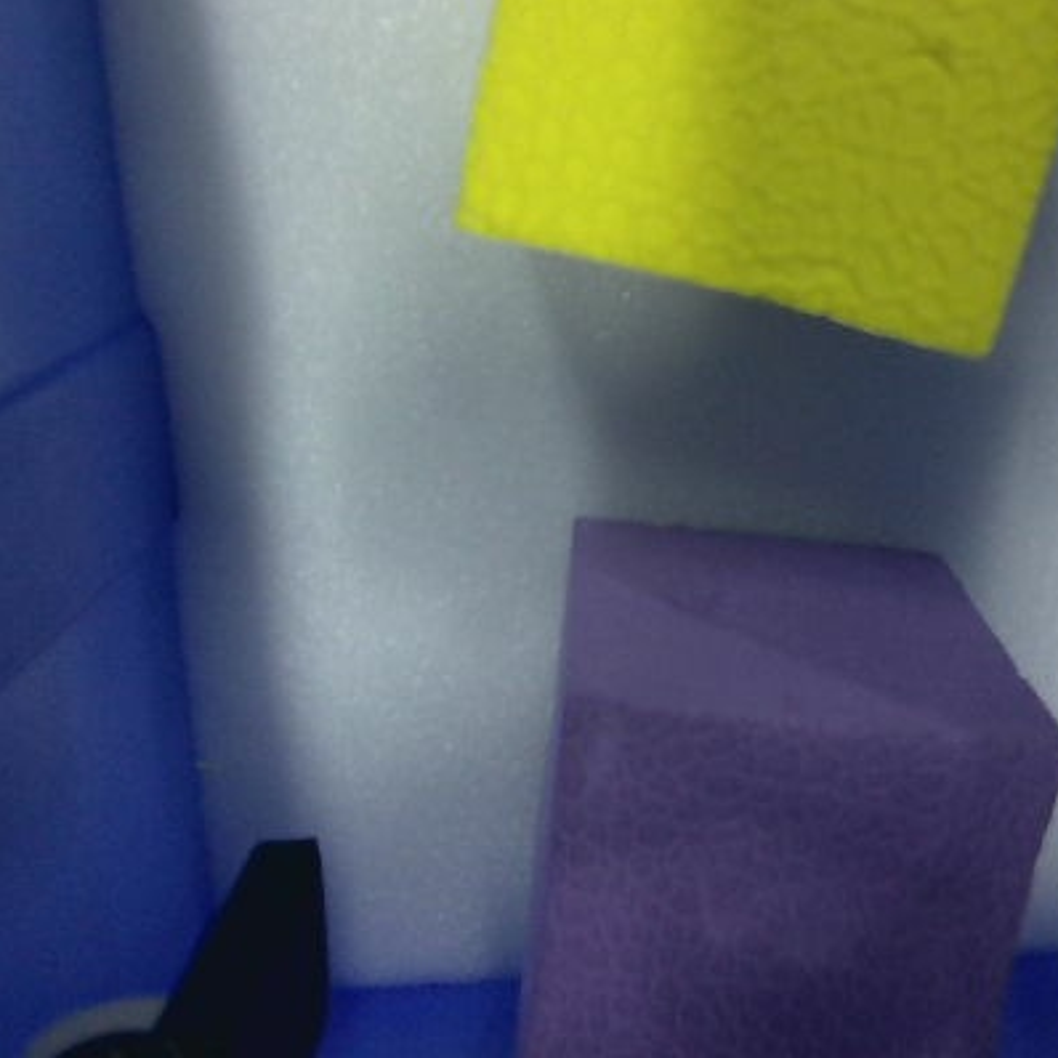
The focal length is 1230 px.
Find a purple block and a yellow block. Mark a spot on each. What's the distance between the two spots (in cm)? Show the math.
Purple block: pixel (790, 804), depth ~ 14.6 cm
Yellow block: pixel (817, 51), depth ~ 12.0 cm
Difference across the image ~ 8.2 cm
Depth difference = 14.6 - 12.0 = 2.6 cm
Straight-line distance = sqrt(difference across the image**2 + depth difference**2) = sqrt(8.2**2 + 2.6**2) = 8.6 cm
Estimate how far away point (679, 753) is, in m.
0.145
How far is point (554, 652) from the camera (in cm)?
20.4
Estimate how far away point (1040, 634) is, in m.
0.204
